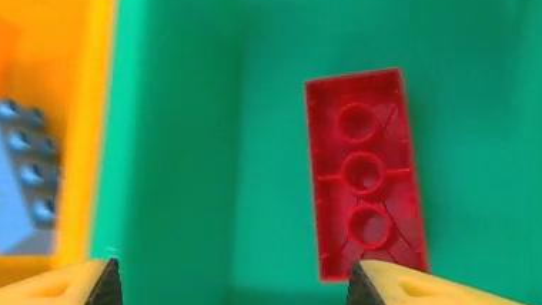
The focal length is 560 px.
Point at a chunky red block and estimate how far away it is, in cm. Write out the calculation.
Location: (361, 153)
Edges: (312, 181), (414, 168)
Apparent span = sqrt((414 - 312)**2 + (181 - 168)**2) = 103 px
True span ~ 3.1 cm
Distance = focal length * true span / apparent span = 560 * 3.1 / 103 = 16.9 cm
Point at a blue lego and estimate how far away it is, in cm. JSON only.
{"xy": [6, 148], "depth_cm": 21.9}
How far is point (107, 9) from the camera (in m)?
0.163
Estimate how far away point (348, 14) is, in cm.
21.4
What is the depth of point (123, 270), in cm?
13.9
